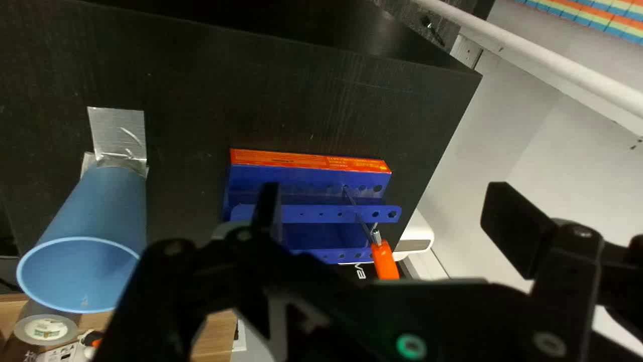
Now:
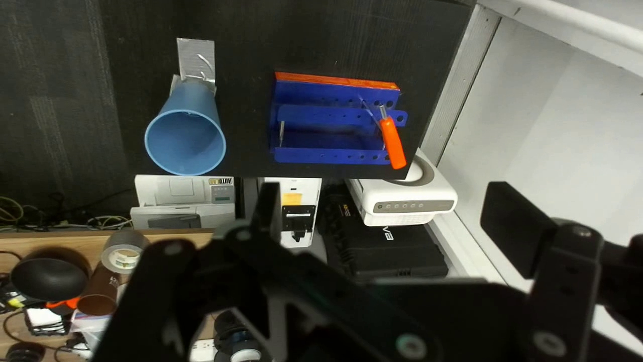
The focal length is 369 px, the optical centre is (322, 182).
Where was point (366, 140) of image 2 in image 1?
[346, 232]
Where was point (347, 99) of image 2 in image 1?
[325, 184]
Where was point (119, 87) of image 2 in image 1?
[5, 166]
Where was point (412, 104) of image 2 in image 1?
[405, 184]
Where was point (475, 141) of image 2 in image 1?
[455, 174]
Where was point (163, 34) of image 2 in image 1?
[67, 101]
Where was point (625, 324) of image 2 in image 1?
on the gripper
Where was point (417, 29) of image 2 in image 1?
[416, 100]
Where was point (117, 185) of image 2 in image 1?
hidden
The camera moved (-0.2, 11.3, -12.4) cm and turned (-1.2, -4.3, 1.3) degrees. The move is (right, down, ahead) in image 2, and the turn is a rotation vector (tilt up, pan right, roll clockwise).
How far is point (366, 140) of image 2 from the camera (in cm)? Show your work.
Same point in image 1: (346, 232)
Lens distortion: small
Corrected for the turn = (346, 232) rotated by (1.2, 4.3, -1.3) degrees = (375, 224)
Parallax in y = 224 - 140 = 84 px
Pixels from centre = 224 - 182 = 42 px
Depth = (focal length · move down - pixels from centre · move ahead) / parallax = (369 · 11.3 - 42 · (-12.4)) / 84 = (4169.7 - (-520.8)) / 84 = 4690.5 / 84 = 55.8 cm
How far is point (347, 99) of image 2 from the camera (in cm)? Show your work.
Same point in image 1: (325, 184)
Lens distortion: small
Corrected for the turn = (325, 184) rotated by (1.2, 4.3, -1.3) degrees = (353, 176)
Parallax in y = 176 - 99 = 77 px
Pixels from centre = 176 - 182 = -6 px
Depth = (focal length · move down - pixels from centre · move ahead) / parallax = (369 · 11.3 - (-6) · (-12.4)) / 77 = (4169.7 - 74.4) / 77 = 4095.3 / 77 = 53.2 cm
